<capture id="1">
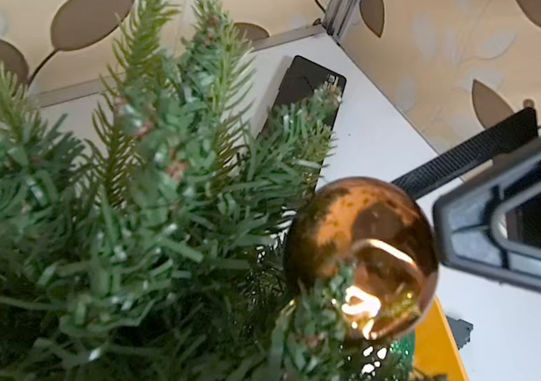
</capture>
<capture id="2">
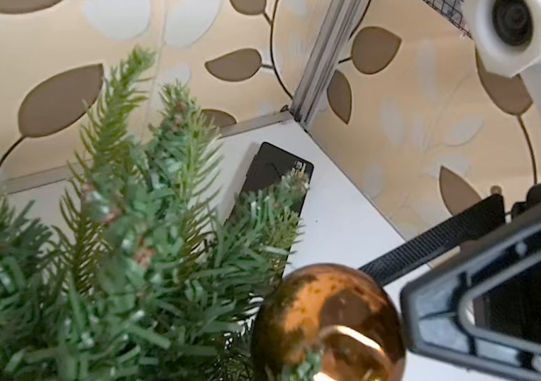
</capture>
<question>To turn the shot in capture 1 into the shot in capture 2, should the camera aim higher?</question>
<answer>Yes.</answer>
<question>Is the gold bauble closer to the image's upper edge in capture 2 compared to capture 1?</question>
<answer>No.</answer>
